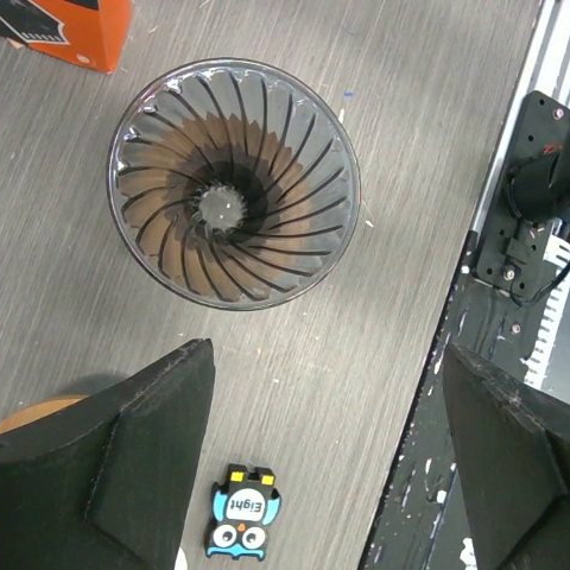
Q: Can I get the width of the filter located at column 235, row 171?
[A] 0.40 metres
[B] 0.11 metres
[C] 0.17 metres
[D] 0.26 metres
A: [B] 0.11 metres
Q: Let me know the depth of the orange-and-black coffee box.
[A] 0.05 metres
[B] 0.18 metres
[C] 0.33 metres
[D] 0.10 metres
A: [C] 0.33 metres
Q: Could you work out the distance between the orange-and-black coffee box located at column 74, row 30 and the filter located at column 235, row 171?
[A] 0.16 metres
[B] 0.04 metres
[C] 0.07 metres
[D] 0.10 metres
A: [A] 0.16 metres
